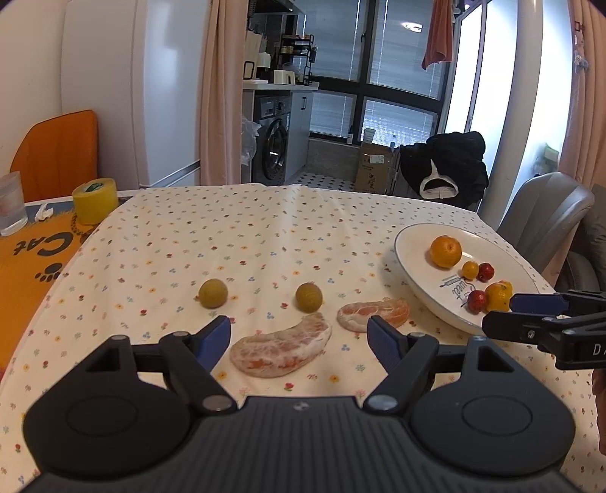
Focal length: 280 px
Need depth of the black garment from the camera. 104cm
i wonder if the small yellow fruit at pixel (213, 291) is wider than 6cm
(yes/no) no
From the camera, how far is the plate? 30cm
